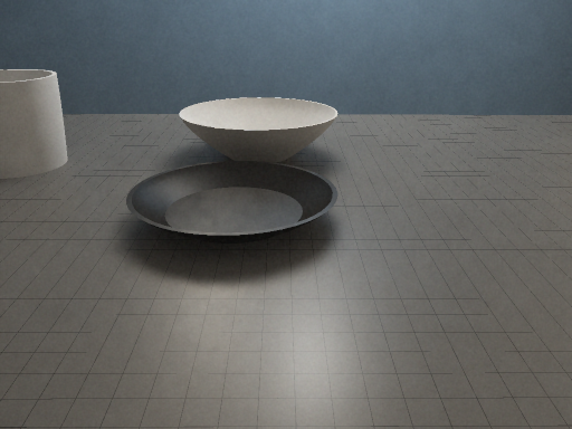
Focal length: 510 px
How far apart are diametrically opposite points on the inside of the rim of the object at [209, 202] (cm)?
Roughly 15 cm.
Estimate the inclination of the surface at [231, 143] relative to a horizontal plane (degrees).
Roughly 46°.
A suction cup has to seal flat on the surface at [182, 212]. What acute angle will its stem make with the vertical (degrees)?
Roughly 0°.
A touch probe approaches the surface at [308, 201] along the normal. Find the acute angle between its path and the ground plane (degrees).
Roughly 58°.
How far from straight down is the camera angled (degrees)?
Roughly 67°.
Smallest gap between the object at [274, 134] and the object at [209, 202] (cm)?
Roughly 2 cm.
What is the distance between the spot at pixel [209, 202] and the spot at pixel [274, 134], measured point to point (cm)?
Roughly 10 cm.
